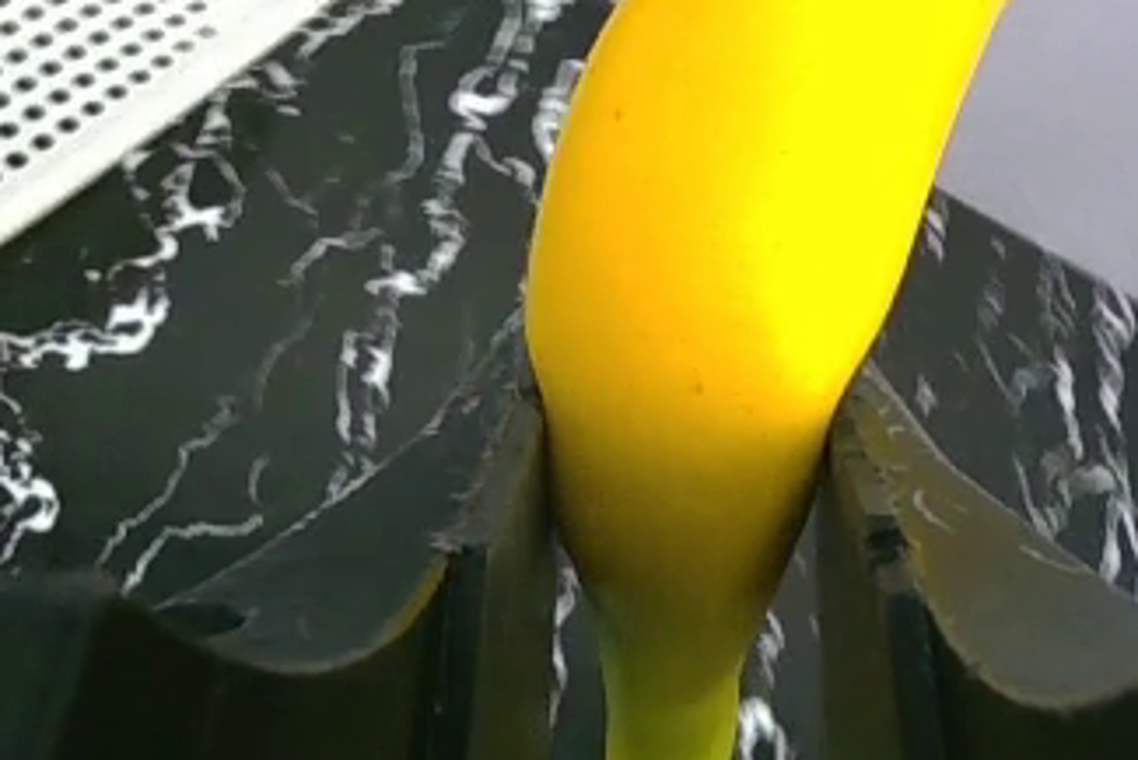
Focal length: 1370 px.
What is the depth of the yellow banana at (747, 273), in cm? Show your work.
Actual size ≈ 3.0 cm
Edges: (546, 193), (878, 325)
Apparent size = sqrt((878 - 546)^2 + (325 - 193)^2) = 357 px
Depth = focal length * actual size / apparent size = 1370 * 3.0 / 357 = 11.5 cm
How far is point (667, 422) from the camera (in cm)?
11.2
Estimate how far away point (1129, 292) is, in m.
0.818
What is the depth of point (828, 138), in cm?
10.7
